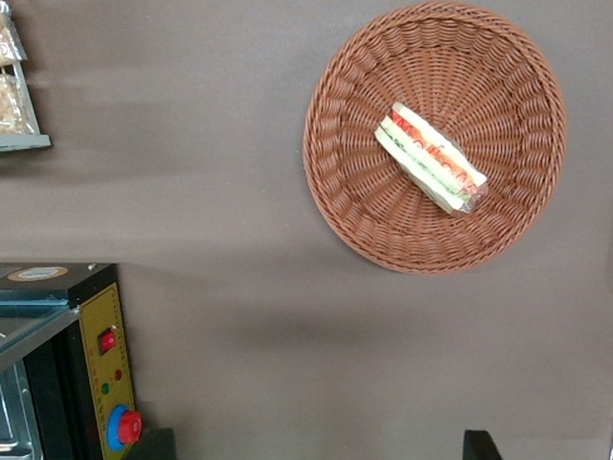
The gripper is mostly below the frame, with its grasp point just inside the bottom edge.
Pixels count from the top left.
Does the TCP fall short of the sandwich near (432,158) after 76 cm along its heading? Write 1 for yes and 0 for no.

0

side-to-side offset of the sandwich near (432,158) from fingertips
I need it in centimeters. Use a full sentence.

Seen from the wrist camera, the sandwich near (432,158) is offset from the fingertips by 9.1 cm right.

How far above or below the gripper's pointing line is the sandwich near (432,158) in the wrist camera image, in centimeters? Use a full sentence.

Seen from the wrist camera, the sandwich near (432,158) sits off the gripper axis vertically, at 12.1 cm up.

